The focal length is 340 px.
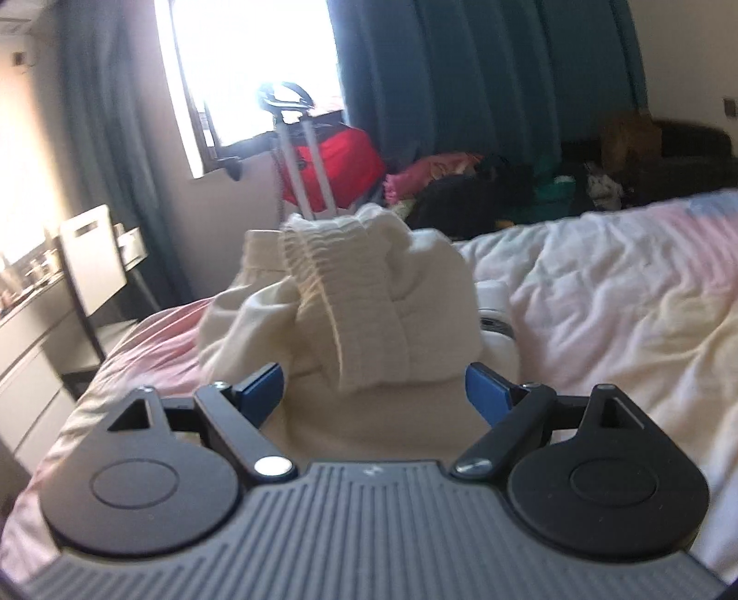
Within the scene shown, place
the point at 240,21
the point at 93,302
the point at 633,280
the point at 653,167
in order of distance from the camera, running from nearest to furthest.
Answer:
1. the point at 633,280
2. the point at 653,167
3. the point at 93,302
4. the point at 240,21

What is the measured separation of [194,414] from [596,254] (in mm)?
464

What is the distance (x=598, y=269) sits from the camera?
361 millimetres

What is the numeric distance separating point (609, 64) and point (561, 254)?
153.5 cm

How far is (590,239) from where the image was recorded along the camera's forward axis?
0.418 meters

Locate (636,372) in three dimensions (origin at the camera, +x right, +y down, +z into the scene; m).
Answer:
(0.218, 0.072, 0.220)

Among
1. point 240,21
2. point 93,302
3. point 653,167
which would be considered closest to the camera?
point 653,167

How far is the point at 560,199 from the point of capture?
96.3 centimetres

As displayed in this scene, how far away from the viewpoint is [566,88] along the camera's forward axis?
1195 millimetres

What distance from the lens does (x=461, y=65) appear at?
1205 millimetres

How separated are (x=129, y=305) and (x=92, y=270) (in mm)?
418

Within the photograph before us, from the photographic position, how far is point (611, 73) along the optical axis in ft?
3.694

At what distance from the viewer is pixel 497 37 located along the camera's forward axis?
1.142 m

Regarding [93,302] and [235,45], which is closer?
[93,302]

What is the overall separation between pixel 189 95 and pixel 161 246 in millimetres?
804

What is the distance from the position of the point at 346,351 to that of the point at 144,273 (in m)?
1.783

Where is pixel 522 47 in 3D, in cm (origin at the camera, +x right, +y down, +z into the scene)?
(64.9, -106.0, 114.9)

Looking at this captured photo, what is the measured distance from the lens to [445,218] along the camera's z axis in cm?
100.9

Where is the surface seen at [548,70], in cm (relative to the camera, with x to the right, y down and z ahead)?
(76.3, -95.6, 115.6)

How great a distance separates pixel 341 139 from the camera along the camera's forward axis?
1103mm

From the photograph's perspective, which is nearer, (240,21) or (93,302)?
(93,302)

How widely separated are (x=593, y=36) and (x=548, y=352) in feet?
5.732
